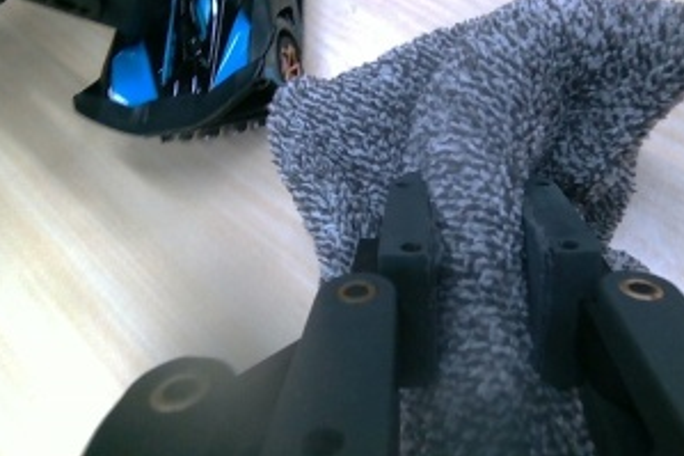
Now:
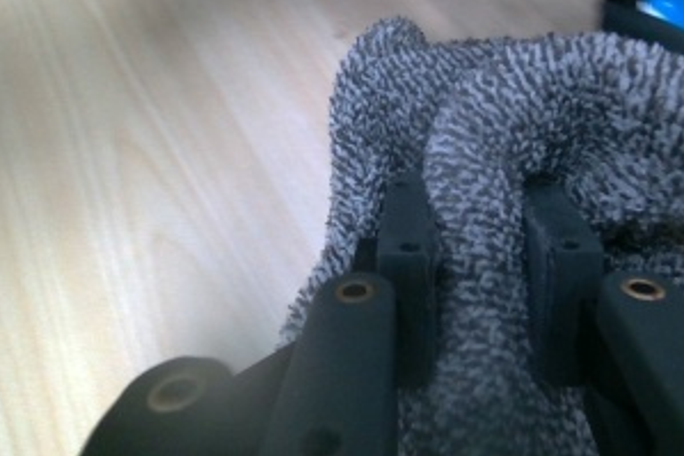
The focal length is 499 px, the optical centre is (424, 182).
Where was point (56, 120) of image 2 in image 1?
out of view
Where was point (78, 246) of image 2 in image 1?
out of view
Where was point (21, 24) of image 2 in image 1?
out of view
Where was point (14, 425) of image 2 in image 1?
out of view
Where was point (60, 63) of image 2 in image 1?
out of view
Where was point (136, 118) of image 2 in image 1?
out of view
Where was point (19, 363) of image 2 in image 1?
out of view
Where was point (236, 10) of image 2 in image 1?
out of view
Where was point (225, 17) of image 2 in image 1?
out of view
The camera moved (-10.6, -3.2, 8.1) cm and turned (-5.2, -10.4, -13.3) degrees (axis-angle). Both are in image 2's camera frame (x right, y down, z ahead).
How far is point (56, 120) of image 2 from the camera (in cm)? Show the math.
Match in image 1: out of view, so can't triangulate
Estimated depth: about 17.5 cm
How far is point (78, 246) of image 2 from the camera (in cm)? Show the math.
Match in image 1: out of view, so can't triangulate
Estimated depth: about 15.5 cm
